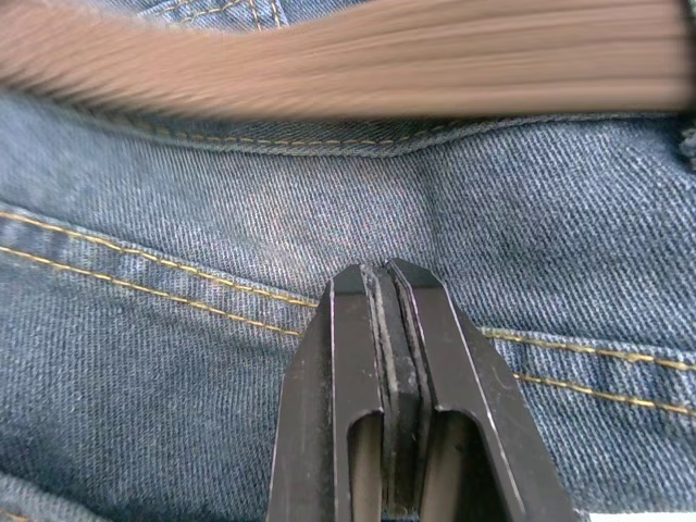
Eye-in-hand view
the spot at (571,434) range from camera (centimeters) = 7.8
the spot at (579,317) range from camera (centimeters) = 8.1
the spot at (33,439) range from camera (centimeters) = 9.0
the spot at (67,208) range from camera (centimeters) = 10.5
